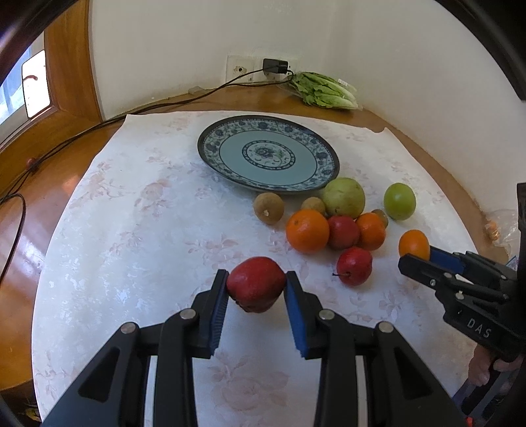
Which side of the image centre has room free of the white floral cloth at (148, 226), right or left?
Right.
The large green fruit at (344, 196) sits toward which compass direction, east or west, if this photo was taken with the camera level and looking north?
East.
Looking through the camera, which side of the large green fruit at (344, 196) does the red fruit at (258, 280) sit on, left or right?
Left.
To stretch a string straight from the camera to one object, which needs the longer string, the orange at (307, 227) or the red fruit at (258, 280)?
The orange.
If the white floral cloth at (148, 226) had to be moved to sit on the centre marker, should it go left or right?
Right.
